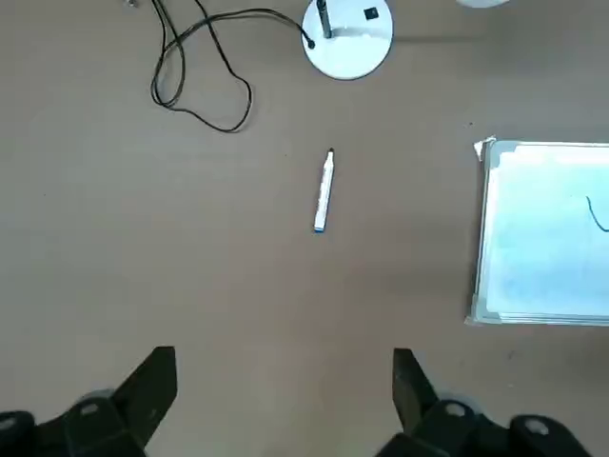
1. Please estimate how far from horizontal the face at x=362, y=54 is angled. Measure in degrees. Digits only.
5
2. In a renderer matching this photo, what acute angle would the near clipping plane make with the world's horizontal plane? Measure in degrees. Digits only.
7
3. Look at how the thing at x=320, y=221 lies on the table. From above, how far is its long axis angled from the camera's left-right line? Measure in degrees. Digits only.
81
